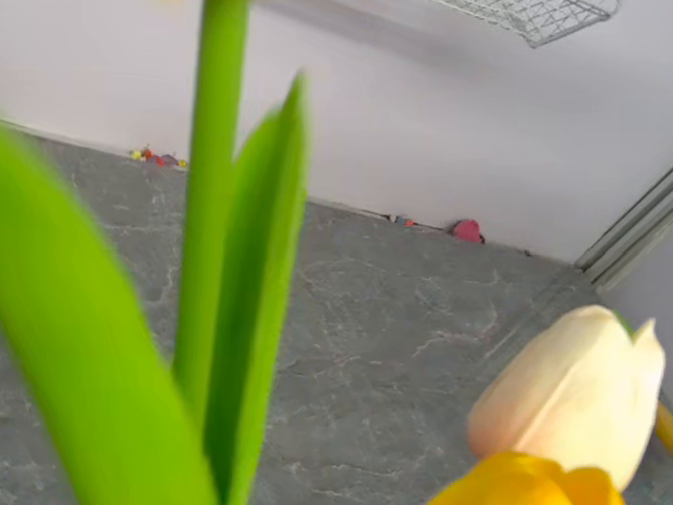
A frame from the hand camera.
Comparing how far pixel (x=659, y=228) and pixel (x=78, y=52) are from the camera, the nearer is pixel (x=78, y=52).
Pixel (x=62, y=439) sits 82 millimeters from the camera.
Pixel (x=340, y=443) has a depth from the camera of 546 millimeters.
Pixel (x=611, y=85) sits 836 millimeters from the camera.
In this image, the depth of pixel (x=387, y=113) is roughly 760 millimeters.
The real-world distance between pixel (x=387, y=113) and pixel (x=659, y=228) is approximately 420 millimeters.
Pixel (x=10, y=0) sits 536 millimeters from the camera.
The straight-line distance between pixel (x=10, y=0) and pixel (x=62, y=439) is 562 millimeters.
